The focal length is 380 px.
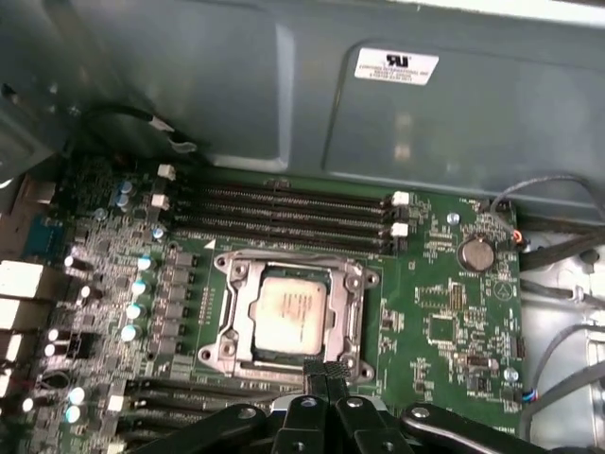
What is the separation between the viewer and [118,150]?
23.8cm

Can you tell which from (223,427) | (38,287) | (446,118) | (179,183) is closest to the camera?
(223,427)

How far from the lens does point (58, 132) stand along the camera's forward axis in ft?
0.648

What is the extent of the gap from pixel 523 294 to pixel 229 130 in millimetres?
220

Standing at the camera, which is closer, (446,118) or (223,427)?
(223,427)

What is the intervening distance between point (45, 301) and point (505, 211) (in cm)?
28.9

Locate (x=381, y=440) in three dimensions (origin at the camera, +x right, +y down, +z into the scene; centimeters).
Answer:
(1.9, 5.0, 8.8)

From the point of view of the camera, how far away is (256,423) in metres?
0.100

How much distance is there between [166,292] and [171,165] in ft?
0.255

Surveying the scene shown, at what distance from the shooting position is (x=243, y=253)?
23.4 centimetres

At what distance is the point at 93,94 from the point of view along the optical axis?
18.7cm

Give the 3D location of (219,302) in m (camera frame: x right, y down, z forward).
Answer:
(-0.050, 0.043, 0.227)

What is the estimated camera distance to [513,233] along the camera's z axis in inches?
8.92

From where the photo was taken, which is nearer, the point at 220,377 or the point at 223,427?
the point at 223,427

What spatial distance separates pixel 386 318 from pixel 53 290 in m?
0.196

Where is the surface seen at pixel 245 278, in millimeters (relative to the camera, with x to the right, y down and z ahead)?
(-35, 28, 228)

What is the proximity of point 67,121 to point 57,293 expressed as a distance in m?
0.099

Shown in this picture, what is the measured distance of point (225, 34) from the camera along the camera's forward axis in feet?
0.474

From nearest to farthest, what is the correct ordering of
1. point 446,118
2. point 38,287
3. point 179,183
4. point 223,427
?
point 223,427, point 446,118, point 38,287, point 179,183

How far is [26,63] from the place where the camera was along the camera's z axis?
163 mm

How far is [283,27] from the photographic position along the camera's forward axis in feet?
0.445

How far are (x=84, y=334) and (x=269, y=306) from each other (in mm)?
107
